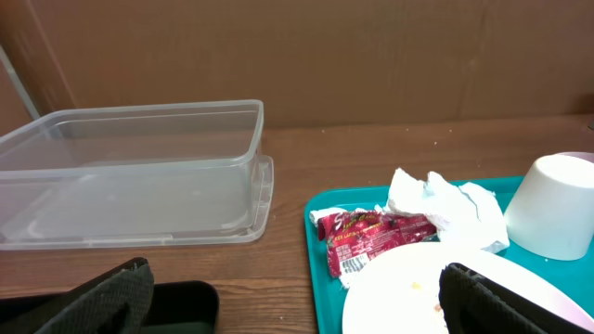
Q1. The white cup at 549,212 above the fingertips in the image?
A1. Yes.

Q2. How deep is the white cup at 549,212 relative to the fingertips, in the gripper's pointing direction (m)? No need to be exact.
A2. 0.16 m.

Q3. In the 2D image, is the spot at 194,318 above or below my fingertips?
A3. Below.

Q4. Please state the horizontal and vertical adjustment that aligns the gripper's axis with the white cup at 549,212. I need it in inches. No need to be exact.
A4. 9 in right, 4 in down.

